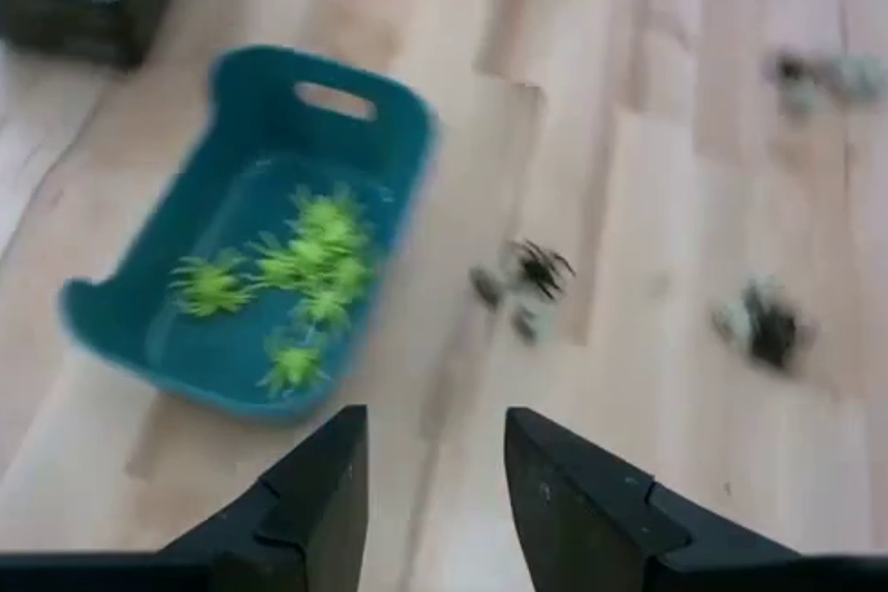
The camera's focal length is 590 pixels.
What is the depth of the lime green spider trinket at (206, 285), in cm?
25.3
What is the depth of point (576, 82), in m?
0.338
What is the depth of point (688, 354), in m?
0.270
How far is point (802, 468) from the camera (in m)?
0.251
